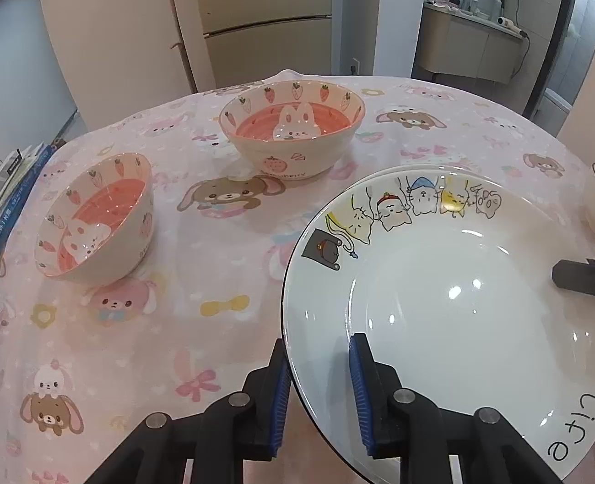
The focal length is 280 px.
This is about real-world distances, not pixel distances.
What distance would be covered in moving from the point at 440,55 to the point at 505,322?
1.613 metres

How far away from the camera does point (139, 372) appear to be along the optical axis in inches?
6.06

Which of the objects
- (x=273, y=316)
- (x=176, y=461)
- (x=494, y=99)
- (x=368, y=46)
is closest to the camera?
(x=176, y=461)

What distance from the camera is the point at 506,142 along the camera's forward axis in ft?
0.954

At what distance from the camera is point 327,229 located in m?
0.154

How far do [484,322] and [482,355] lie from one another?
0.072 feet

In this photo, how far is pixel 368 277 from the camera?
0.158 m

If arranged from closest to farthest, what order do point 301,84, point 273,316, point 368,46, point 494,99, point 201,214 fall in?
point 273,316
point 201,214
point 301,84
point 368,46
point 494,99

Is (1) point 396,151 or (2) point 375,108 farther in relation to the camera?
(2) point 375,108

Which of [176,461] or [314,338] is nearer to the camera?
[176,461]

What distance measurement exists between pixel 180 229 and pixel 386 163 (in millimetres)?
193

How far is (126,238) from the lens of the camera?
0.162 metres

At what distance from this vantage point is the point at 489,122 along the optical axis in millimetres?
323

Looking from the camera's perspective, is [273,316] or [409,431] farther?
[273,316]

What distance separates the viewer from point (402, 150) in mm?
264

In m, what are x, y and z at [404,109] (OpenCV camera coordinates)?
(0.135, -0.177, 0.320)

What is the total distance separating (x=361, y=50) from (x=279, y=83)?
1.370 m

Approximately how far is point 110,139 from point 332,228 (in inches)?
16.24

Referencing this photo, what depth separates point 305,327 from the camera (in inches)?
4.78

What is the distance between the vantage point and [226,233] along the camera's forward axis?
0.217 metres

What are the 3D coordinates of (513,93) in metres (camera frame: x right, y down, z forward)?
(1.540, -1.167, 1.398)

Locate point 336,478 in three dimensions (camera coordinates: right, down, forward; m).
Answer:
(0.019, 0.127, 0.112)

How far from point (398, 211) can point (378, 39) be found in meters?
1.352
